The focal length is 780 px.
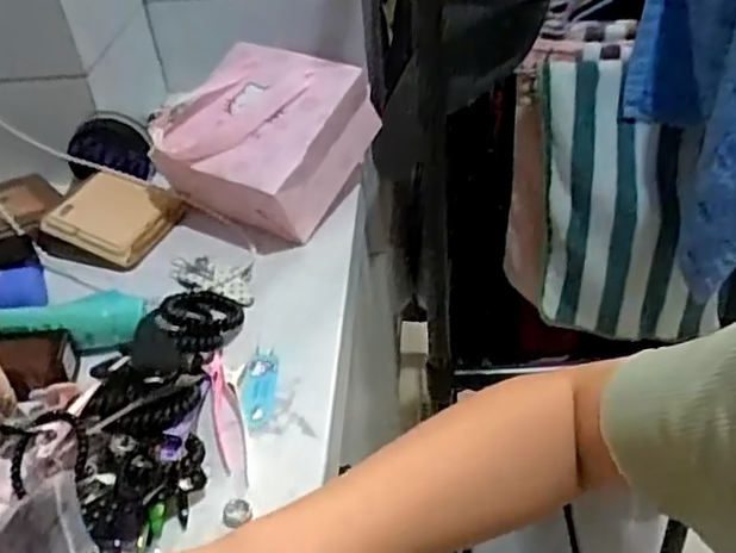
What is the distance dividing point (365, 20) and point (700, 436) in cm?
60.1

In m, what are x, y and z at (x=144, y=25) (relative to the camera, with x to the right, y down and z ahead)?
(-0.215, -0.241, 0.751)

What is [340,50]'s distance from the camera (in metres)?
0.875

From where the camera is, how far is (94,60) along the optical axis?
808 mm

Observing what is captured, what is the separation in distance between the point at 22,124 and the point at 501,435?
0.459 metres

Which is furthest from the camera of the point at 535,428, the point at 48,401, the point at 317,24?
the point at 317,24

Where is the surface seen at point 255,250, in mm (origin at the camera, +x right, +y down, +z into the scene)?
(-80, -18, 555)

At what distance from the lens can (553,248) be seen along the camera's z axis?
37.76 inches

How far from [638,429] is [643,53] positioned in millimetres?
589

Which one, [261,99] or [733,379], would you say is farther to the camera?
[261,99]

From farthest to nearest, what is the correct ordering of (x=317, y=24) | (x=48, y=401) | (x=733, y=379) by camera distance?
(x=317, y=24), (x=48, y=401), (x=733, y=379)

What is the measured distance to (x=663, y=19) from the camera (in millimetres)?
794

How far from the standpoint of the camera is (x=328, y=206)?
55.5 centimetres

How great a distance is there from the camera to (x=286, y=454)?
420 mm

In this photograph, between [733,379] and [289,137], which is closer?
[733,379]

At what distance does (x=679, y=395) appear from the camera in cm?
33.2

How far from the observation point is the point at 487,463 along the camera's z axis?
369mm

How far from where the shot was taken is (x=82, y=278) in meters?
0.551

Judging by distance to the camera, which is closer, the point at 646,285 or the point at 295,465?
the point at 295,465

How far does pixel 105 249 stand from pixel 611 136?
57.9 centimetres

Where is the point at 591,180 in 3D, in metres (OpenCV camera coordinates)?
(0.259, -0.111, 0.904)

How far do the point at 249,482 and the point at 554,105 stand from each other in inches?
23.08

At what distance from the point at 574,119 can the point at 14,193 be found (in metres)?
0.563
